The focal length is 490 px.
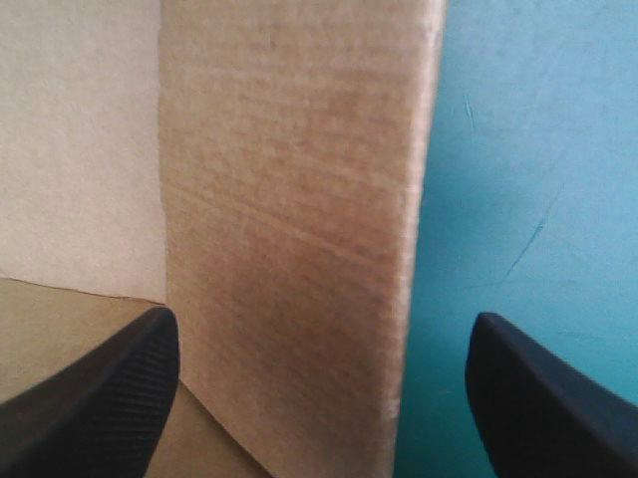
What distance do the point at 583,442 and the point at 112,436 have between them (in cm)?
7.7

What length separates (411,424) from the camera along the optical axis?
0.218 m

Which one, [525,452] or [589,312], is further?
[589,312]

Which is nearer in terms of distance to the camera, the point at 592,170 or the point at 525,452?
the point at 525,452

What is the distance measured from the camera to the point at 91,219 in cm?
21.9

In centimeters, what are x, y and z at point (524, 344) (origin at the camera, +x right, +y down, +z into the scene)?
(4.2, 2.6, 10.2)

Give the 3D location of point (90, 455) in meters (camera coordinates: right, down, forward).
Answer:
(-0.036, 0.038, 0.079)

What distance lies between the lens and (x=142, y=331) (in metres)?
0.103

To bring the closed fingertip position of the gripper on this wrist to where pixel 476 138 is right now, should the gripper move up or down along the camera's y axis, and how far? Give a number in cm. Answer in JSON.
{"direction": "up", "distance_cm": 6.1}

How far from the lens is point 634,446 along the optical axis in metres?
0.068

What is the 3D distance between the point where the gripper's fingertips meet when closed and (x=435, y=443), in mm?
128

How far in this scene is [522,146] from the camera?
18.4 centimetres

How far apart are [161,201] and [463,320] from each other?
0.135 m

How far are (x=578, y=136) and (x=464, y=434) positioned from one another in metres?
0.132

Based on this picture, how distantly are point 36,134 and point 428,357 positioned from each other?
0.193 m

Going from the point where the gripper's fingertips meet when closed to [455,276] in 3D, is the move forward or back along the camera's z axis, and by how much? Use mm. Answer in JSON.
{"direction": "forward", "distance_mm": 78}

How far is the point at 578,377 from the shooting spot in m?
0.090

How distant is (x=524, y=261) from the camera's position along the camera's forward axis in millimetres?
194

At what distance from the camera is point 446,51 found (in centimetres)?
18.2

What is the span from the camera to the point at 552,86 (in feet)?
0.585

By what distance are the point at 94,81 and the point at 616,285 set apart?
0.222m

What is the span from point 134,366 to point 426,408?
155mm

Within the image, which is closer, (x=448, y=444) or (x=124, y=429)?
(x=124, y=429)

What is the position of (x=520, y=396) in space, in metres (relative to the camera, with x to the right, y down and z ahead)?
(0.039, 0.035, 0.095)

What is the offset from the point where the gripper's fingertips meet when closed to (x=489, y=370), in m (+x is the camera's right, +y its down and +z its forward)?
(0.036, 0.002, -0.014)
